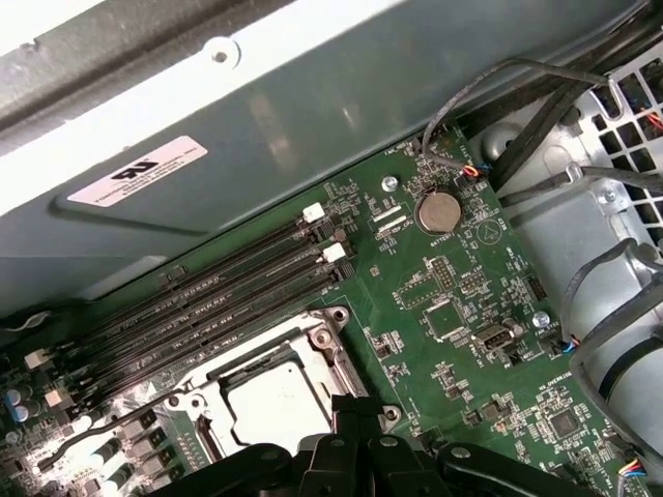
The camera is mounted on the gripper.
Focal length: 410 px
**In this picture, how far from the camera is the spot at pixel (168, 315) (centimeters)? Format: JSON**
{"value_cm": 20.4}

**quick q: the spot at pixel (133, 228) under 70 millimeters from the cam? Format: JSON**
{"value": false}

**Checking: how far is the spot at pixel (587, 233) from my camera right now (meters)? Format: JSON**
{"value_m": 0.217}

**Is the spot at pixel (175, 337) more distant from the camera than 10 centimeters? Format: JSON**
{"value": true}

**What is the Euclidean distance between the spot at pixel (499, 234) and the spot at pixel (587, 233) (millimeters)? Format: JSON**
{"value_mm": 55}

